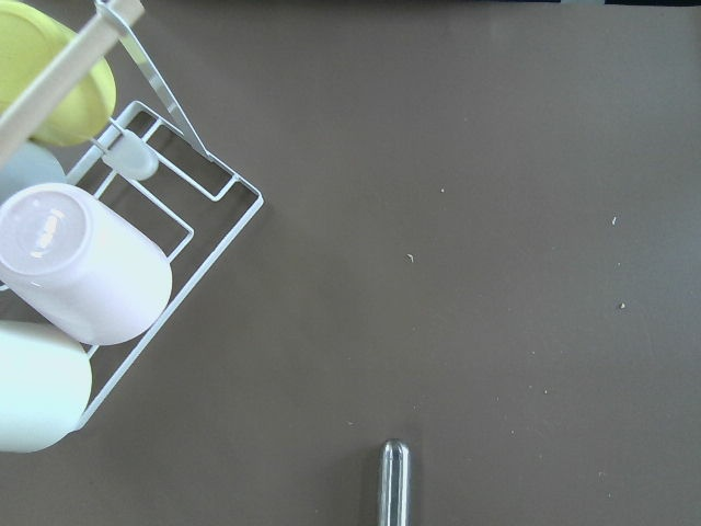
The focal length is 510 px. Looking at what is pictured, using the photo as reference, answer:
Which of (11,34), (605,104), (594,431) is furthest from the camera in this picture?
(605,104)

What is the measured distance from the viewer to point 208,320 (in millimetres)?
397

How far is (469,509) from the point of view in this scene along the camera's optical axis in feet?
1.257

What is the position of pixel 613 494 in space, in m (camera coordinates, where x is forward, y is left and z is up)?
(0.390, -0.202, -0.176)

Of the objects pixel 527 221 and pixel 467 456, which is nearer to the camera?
pixel 467 456

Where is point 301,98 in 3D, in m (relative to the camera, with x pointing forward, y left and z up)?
(0.434, 0.042, 0.143)

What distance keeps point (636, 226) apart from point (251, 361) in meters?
0.337

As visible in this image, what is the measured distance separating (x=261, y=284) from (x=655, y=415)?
33.0 cm

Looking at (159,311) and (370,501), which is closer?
(159,311)

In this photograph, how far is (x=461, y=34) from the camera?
452 millimetres

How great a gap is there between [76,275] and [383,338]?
229 millimetres

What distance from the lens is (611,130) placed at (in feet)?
1.454

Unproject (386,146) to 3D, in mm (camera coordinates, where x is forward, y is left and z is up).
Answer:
(430, -30, 101)

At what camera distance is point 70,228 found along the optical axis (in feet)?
0.805

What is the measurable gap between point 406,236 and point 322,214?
0.234ft

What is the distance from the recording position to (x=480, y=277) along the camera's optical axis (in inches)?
16.32

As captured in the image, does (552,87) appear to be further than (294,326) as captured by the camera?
Yes

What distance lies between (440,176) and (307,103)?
0.129 meters

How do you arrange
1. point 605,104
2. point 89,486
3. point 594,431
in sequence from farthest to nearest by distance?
point 605,104 → point 594,431 → point 89,486

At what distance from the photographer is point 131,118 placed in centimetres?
41.8

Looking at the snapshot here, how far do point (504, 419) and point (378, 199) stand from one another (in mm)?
200

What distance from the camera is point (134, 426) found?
1.250 feet

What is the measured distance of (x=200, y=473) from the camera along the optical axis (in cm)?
37.8
